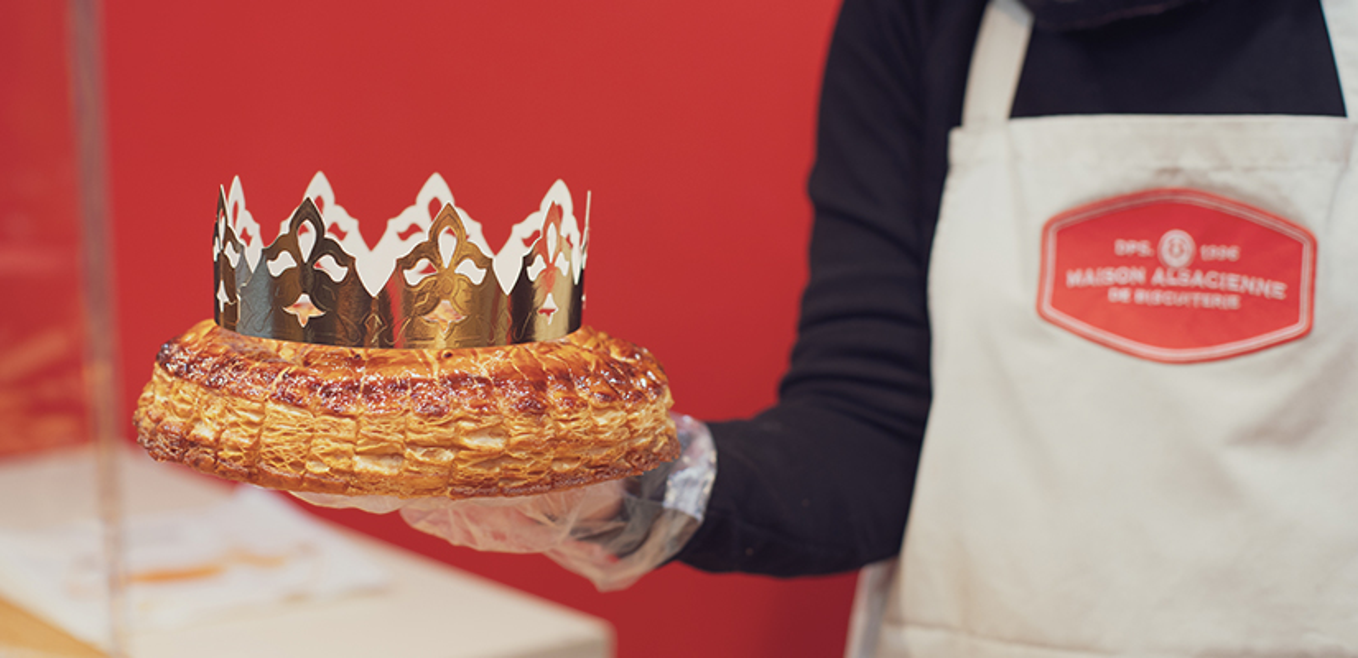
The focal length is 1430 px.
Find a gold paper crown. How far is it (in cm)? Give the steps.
Position in the image: (400, 273)
Edges: (216, 273), (581, 277)
Apparent size = √((581 - 216)² + (277 - 273)²) = 365 px
Physical size ≈ 16.3 cm
Depth = focal length · physical size / apparent size = 1430 · 16.3 / 365 = 63.9 cm
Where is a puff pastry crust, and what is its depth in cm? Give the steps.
Position in the image: (405, 413)
Edges: (139, 408), (672, 423)
Apparent size = √((672 - 139)² + (423 - 408)²) = 533 px
Physical size ≈ 24.0 cm
Depth = focal length · physical size / apparent size = 1430 · 24.0 / 533 = 64.4 cm
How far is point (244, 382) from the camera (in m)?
0.647
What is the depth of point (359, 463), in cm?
63.6
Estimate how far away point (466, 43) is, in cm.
85.1
